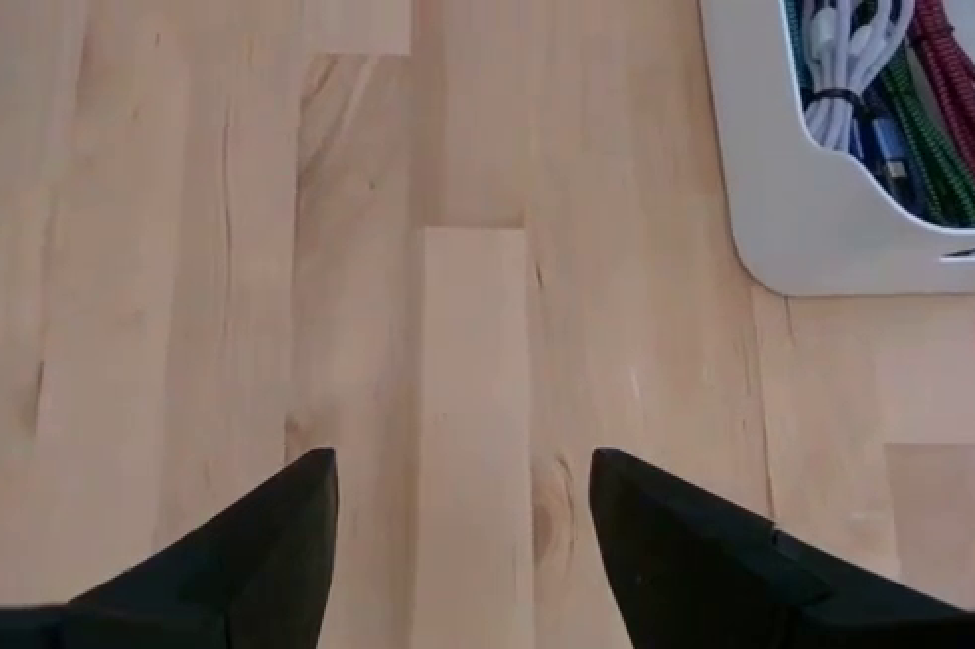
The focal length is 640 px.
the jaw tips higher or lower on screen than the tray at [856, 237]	Lower.
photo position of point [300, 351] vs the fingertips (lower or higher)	Higher.
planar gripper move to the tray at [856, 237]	Right: 133 millimeters and up: 21 millimeters.
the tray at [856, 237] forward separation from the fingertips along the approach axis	113 millimeters.
